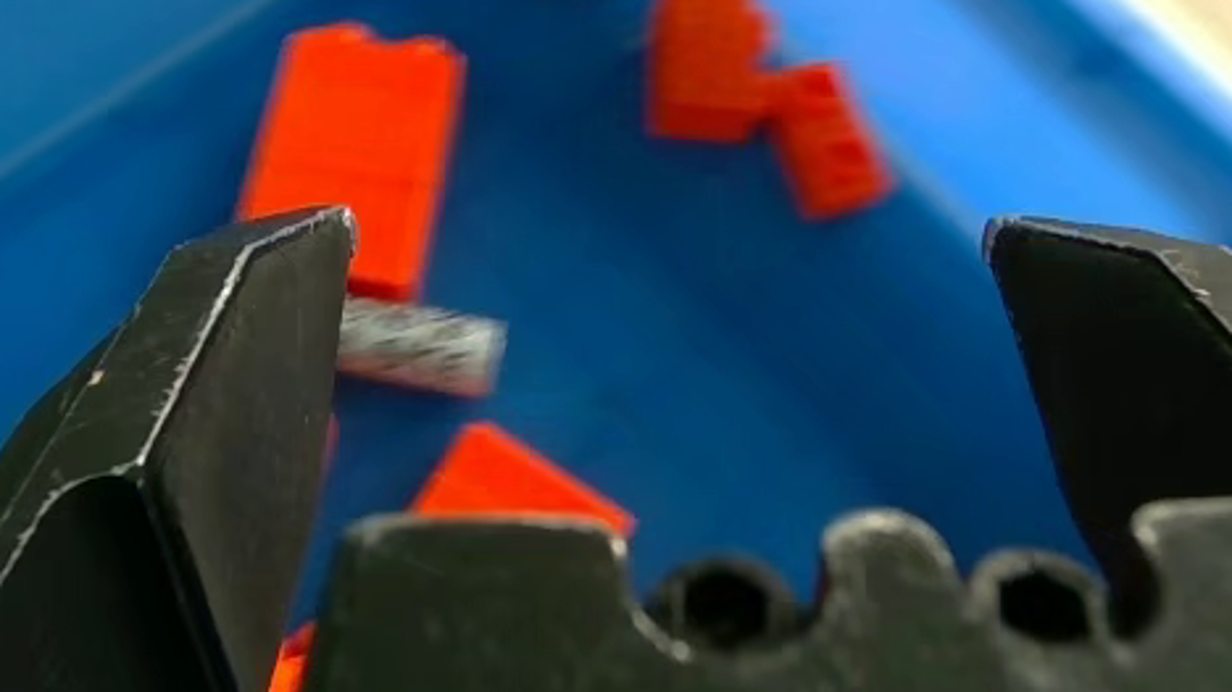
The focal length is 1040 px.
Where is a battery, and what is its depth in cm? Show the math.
Pixel: (419, 348)
Opposite edges: (413, 386), (428, 306)
Size in pixels = √((428 - 413)² + (386 - 306)²) = 81 px
Real size ≈ 1.4 cm
Depth = focal length · real size / size in pixels = 1040 · 1.4 / 81 = 18.0 cm
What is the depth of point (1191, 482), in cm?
7.0
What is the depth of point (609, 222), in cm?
20.5
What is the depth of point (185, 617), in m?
0.062
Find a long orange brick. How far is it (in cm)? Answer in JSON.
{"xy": [354, 148], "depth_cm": 18.7}
